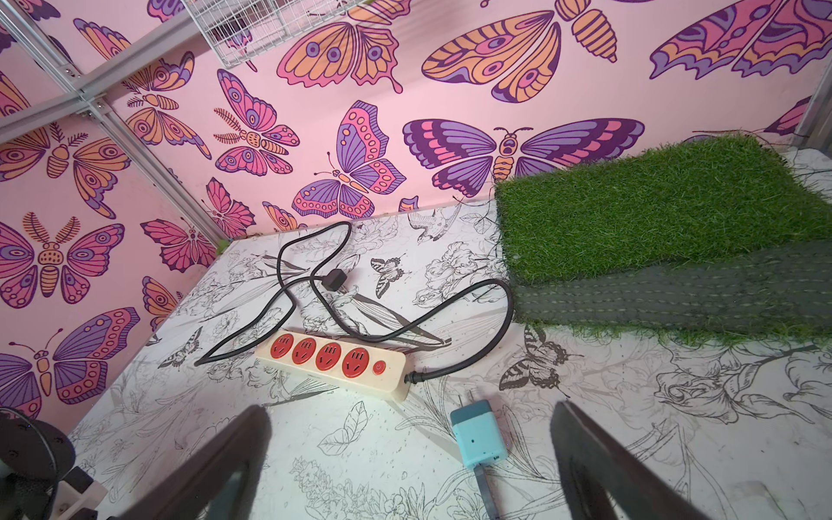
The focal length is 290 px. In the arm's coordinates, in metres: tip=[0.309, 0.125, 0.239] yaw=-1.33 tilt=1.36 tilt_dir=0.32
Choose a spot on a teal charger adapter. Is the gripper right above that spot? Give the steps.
Teal charger adapter: pixel (475, 427)
Spot straight below the gripper: below the picture
Error right in the picture ~ -0.010 m
Error up in the picture ~ 0.076 m
Picture right, in the arm's axes = (cos(yaw), sin(yaw)) = (cos(-1.33), sin(-1.33)) = (0.238, -0.971)
Picture up, in the arm's axes = (-sin(yaw), cos(yaw)) = (0.971, 0.238)
Move = error right * picture right + error up * picture up = -0.010 * (0.238, -0.971) + 0.076 * (0.971, 0.238) = (0.071, 0.028) m
Goal = tip + move = (0.309, 0.125) + (0.071, 0.028) = (0.380, 0.153) m
Distance to move = sqrt(0.071**2 + 0.028**2) = 0.076 m
Lined up (within 0.02 m)? 0.076 >= 0.02, so no
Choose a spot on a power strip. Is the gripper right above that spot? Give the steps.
Power strip: pixel (356, 367)
Spot straight below the gripper: below the picture
Error right in the picture ~ -0.142 m
Error up in the picture ~ 0.153 m
Picture right, in the arm's axes = (cos(yaw), sin(yaw)) = (cos(-1.33), sin(-1.33)) = (0.238, -0.971)
Picture up, in the arm's axes = (-sin(yaw), cos(yaw)) = (0.971, 0.238)
Move = error right * picture right + error up * picture up = -0.142 * (0.238, -0.971) + 0.153 * (0.971, 0.238) = (0.115, 0.174) m
Goal = tip + move = (0.309, 0.125) + (0.115, 0.174) = (0.424, 0.299) m
Distance to move = sqrt(0.115**2 + 0.174**2) = 0.209 m
Lined up (within 0.02 m)? 0.209 >= 0.02, so no
